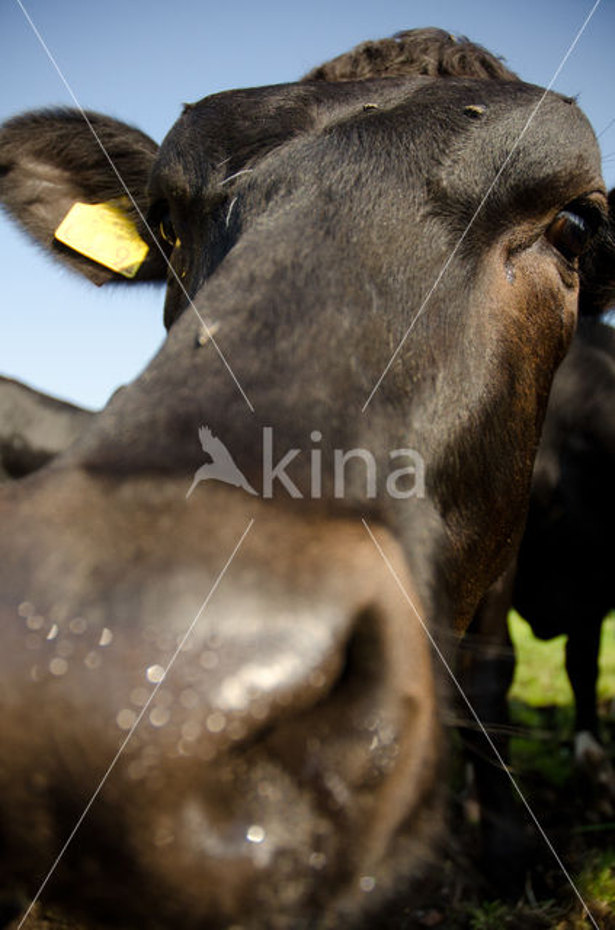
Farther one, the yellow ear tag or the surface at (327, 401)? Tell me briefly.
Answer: The more distant is the yellow ear tag.
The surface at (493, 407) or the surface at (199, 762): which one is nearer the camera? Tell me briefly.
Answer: The surface at (199, 762).
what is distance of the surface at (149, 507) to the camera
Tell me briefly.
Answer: 10.8 in.
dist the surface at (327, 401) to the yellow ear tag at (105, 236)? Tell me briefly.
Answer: My estimate is 13.9 in.
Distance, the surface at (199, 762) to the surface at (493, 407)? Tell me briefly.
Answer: 7.9 in
